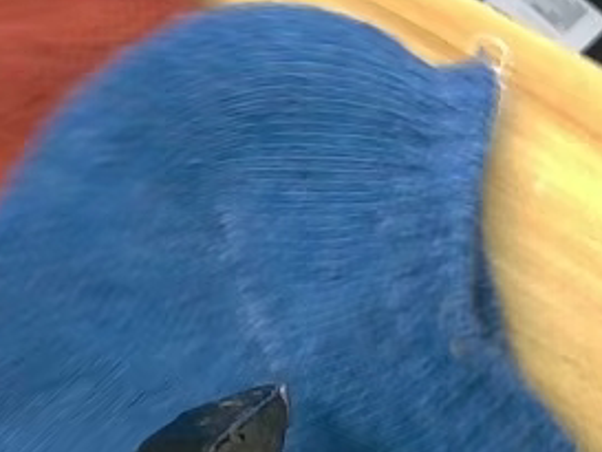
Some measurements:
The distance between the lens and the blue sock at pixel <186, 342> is 0.120 metres.
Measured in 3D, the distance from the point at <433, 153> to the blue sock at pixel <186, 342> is 0.044 metres.
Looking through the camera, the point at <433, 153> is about 0.126 metres away.
